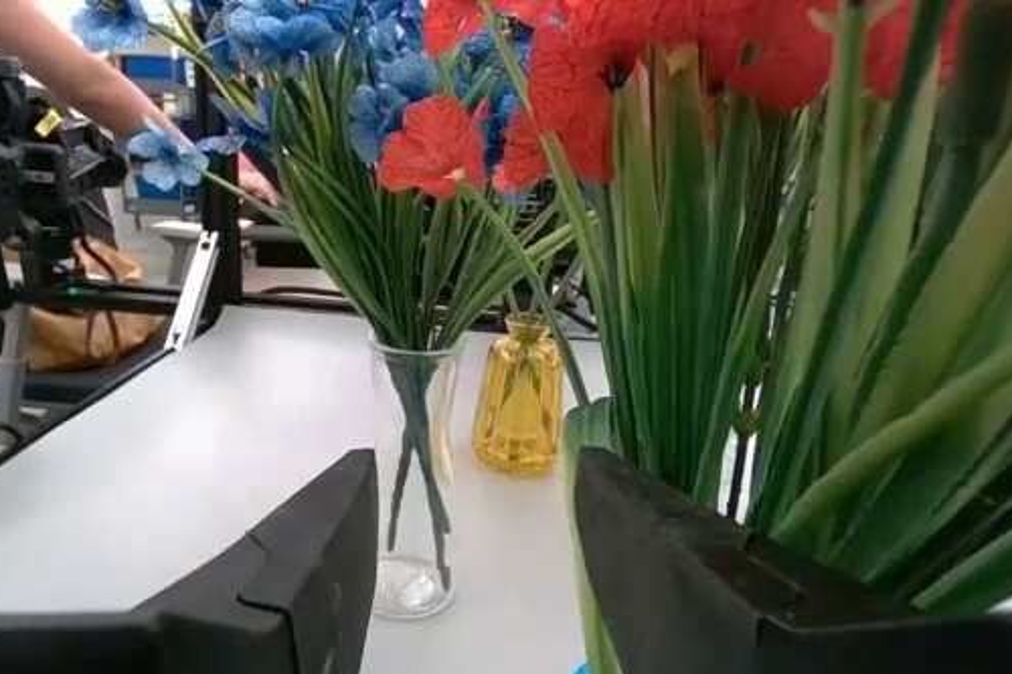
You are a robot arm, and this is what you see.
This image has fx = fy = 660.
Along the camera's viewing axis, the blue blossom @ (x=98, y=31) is 8.9 inches out.
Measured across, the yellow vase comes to 2.2 inches.
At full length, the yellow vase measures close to 4.4 inches.
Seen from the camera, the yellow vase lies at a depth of 18.4 inches.
